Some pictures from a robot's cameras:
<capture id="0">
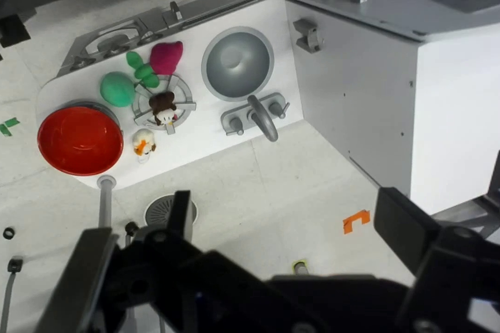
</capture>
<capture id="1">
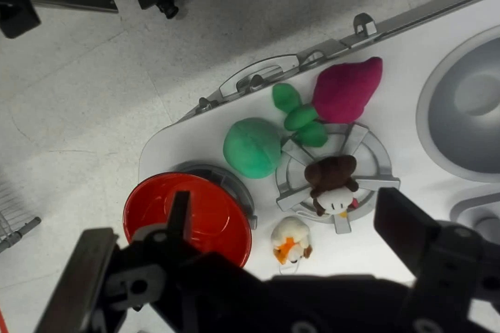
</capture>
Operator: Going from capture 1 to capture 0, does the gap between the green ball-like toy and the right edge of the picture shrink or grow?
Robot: Grow.
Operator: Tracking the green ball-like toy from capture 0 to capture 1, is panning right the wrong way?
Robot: No.
